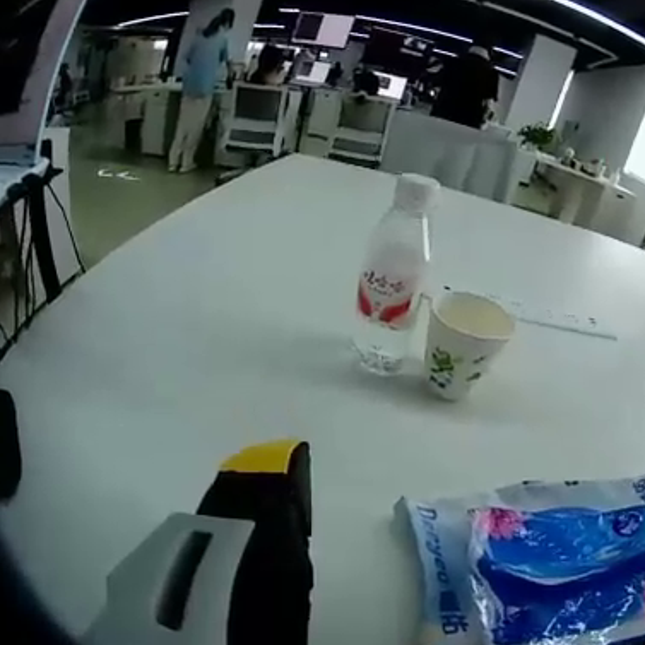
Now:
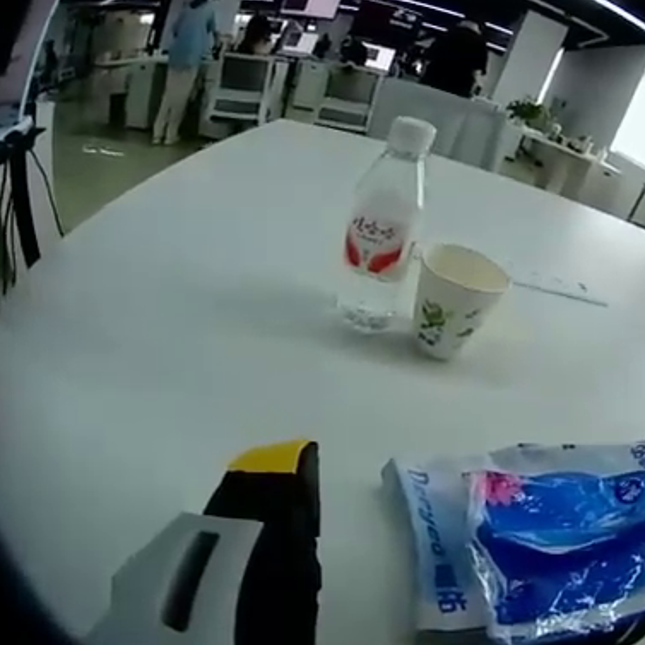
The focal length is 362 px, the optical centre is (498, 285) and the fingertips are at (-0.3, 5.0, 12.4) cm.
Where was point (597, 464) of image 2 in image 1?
[599, 499]
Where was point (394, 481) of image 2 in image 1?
[404, 517]
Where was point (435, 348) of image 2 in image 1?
[446, 390]
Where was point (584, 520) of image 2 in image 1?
[581, 554]
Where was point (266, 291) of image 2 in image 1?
[282, 334]
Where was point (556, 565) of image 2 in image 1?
[551, 594]
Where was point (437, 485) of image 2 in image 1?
[444, 520]
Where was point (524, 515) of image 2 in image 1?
[524, 549]
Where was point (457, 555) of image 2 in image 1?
[459, 583]
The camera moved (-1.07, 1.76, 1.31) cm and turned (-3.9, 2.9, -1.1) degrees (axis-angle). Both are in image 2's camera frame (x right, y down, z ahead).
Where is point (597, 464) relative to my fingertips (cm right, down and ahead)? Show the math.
Match in image 1: (599, 499)
Lens distortion: too large to triangulate
Depth by eye ≈ 23.5 cm
Right of the camera ≈ 7.3 cm
Down from the camera ≈ 13.2 cm
Offset = (right, down, depth) - fingertips = (7.3, 13.2, 23.5) - (-0.3, 5.0, 12.4) = (7.6, 8.2, 11.1) cm
Between the fingers? no
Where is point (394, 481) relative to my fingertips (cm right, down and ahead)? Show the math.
Match in image 1: (404, 517)
Lens distortion: too large to triangulate
Depth by eye ≈ 17.1 cm
Right of the camera ≈ -5.7 cm
Down from the camera ≈ 10.8 cm
Offset = (right, down, depth) - fingertips = (-5.7, 10.8, 17.1) - (-0.3, 5.0, 12.4) = (-5.4, 5.8, 4.7) cm
Between the fingers? no
